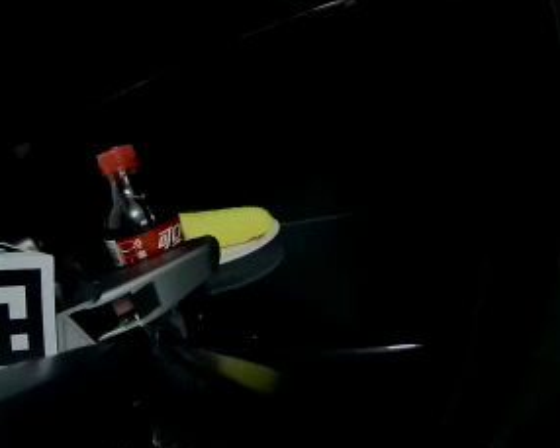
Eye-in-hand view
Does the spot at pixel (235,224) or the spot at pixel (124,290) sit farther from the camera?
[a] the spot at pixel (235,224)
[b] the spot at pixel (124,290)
[a] the spot at pixel (235,224)

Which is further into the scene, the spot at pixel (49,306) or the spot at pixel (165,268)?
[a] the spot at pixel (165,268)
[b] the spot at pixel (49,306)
[a] the spot at pixel (165,268)

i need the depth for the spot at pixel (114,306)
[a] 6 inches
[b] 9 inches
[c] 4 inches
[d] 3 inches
[a] 6 inches

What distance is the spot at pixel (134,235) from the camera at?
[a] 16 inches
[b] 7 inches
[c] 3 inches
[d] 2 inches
[b] 7 inches

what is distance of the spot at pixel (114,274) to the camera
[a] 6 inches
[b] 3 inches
[a] 6 inches

